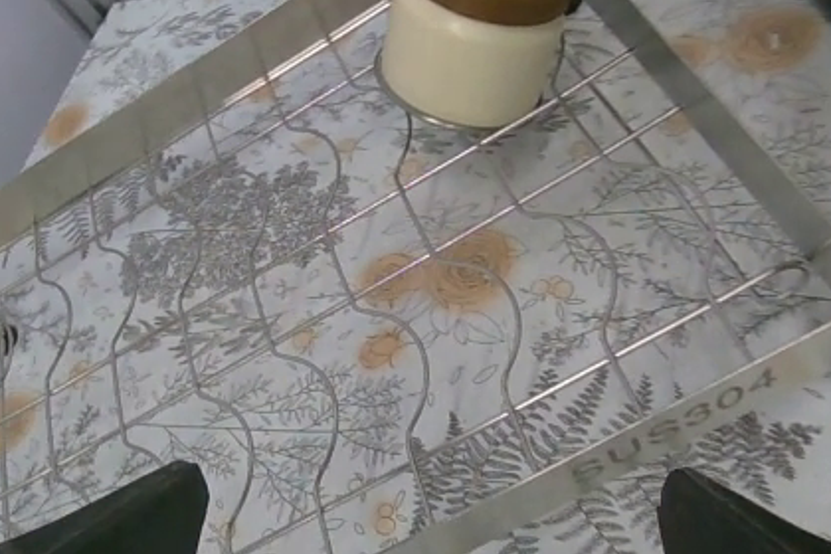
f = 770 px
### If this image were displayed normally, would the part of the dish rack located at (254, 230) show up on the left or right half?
Left.

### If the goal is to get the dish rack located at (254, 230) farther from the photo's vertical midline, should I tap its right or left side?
Right.

